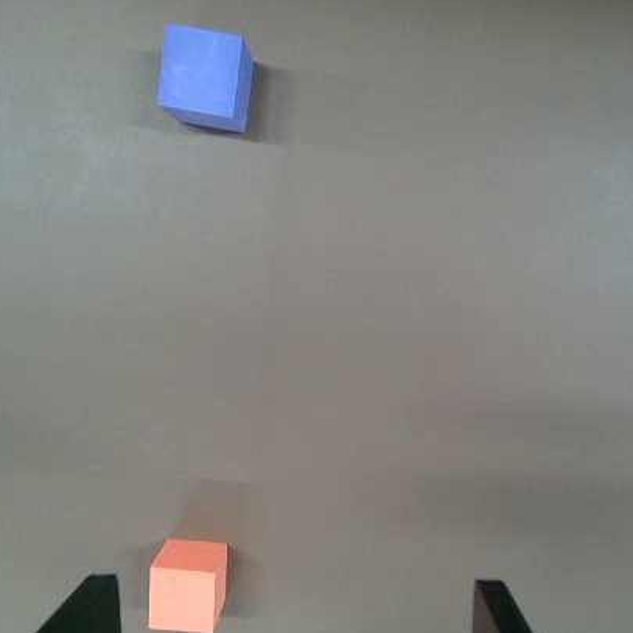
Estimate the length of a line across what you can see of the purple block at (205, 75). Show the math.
True size: about 7.4 cm
Opposite edges: (199, 127), (212, 29)
Size in the image = sqrt((212 - 199)^2 + (127 - 29)^2) = 99 px
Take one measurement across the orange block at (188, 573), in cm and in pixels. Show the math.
True size: about 8.3 cm
Opposite edges: (183, 632), (191, 541)
Size in the image = sqrt((191 - 183)^2 + (632 - 541)^2) = 91 px
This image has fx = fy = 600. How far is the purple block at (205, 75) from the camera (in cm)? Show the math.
Distance from the camera = focal length * true size / size in the image = 600 * 7.4 / 99 = 44.8 cm
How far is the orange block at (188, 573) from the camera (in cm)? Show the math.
Distance from the camera = focal length * true size / size in the image = 600 * 8.3 / 91 = 54.7 cm
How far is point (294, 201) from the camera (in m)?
0.54
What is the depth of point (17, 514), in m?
0.59
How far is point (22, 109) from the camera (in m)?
0.52
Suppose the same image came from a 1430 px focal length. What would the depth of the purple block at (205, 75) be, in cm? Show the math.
Distance from the camera = focal length * true size / size in the image = 1430 * 7.4 / 99 = 106.9 cm
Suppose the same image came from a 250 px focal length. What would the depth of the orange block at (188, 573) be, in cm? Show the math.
Distance from the camera = focal length * true size / size in the image = 250 * 8.3 / 91 = 22.8 cm
